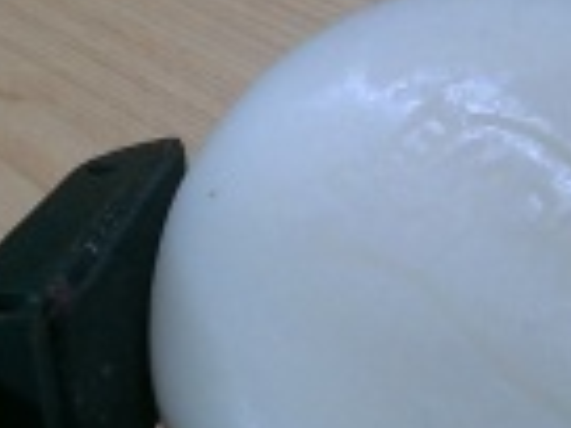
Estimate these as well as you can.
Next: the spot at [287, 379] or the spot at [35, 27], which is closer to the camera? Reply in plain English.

the spot at [287, 379]

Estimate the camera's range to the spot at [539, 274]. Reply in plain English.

7.3 cm or so.

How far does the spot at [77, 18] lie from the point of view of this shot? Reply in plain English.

The depth is 26.0 cm.

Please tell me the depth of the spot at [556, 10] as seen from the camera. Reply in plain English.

8.4 cm or so.

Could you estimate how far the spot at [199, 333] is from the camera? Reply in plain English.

It's 8.0 cm away.

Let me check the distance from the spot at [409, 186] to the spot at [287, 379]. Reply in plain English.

They're about 1.9 cm apart.

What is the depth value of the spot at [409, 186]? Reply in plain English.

I'd estimate 7.8 cm.

